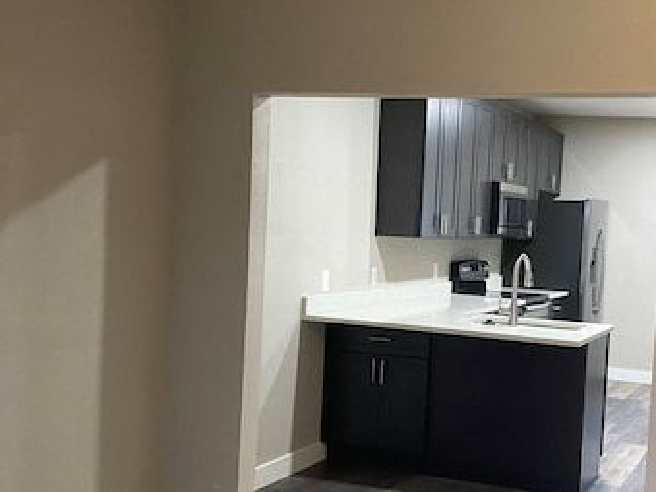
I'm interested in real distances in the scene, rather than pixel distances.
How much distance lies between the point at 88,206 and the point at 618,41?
2.02 meters

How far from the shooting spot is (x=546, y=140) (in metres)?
7.91

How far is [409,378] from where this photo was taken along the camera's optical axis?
16.4 feet

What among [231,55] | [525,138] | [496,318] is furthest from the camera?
[525,138]

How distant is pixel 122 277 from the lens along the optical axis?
3.79 metres

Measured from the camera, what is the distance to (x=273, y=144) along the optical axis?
4695 mm

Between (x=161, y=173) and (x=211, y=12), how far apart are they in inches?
27.2

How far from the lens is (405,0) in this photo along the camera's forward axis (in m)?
3.56

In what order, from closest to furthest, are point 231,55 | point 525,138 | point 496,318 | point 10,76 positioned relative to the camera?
point 10,76 < point 231,55 < point 496,318 < point 525,138

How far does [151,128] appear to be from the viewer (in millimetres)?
3905

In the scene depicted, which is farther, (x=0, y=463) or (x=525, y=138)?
(x=525, y=138)

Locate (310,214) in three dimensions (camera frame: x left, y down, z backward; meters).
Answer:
(0.09, -0.17, -5.01)

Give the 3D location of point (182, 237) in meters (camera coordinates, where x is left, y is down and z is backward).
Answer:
(0.60, -0.03, -4.03)

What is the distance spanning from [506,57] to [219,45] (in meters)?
1.23

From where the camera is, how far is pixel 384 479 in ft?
16.3

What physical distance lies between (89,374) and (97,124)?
3.10ft

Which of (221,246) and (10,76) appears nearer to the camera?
(10,76)

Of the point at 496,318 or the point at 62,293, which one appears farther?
the point at 496,318

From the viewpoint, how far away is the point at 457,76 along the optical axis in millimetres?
3467

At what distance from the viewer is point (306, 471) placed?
5.08 m

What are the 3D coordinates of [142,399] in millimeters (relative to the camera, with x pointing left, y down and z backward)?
(761, 639, -3928)

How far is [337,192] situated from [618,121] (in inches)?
159

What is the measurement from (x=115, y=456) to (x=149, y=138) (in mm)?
1283
